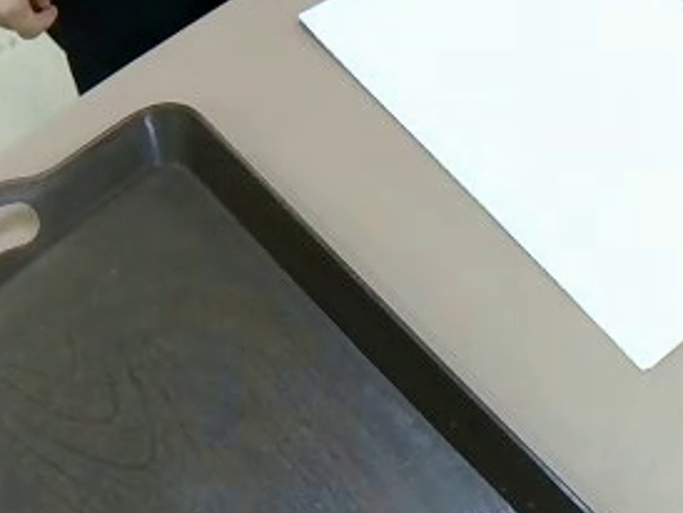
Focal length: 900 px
Along the camera's viewing axis, the spot at (262,481) is 16.4 in out.
Measured point to point, the spot at (195,272) and the empty tray at (218,442) are 3.6 in apart.
The empty tray at (218,442) lies at roughly 16.8 in from the camera.
The spot at (646,461) is at a depth of 16.6 in.
From the viewpoint, the spot at (402,262) is farther than the spot at (395,501) by approximately 2.5 in.
The segment joining the spot at (646,461) and the spot at (656,163) has a length of 7.1 in.
